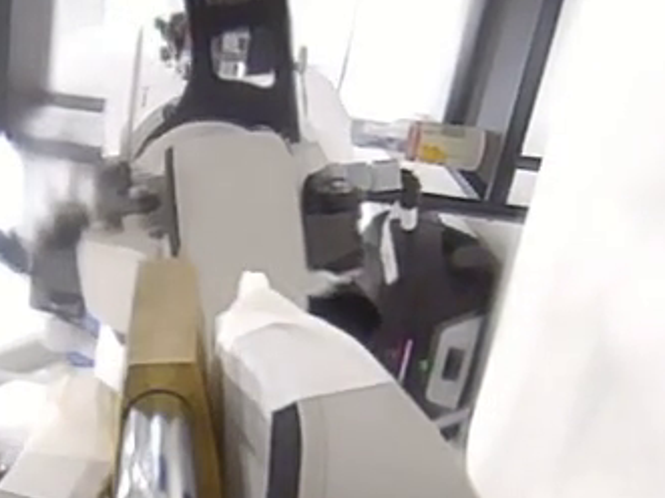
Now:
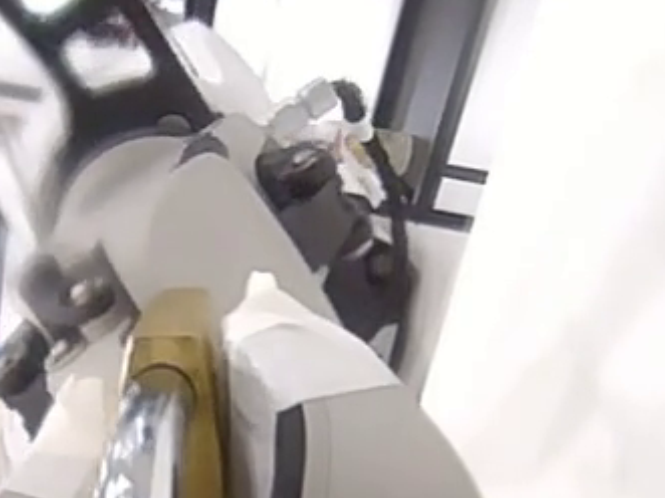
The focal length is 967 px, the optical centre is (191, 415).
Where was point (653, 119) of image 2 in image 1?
out of view
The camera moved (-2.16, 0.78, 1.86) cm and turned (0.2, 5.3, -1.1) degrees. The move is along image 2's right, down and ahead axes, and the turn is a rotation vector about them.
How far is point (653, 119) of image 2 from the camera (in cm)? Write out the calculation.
Same point in image 1: out of view, so can't triangulate
Depth ~ 40.4 cm
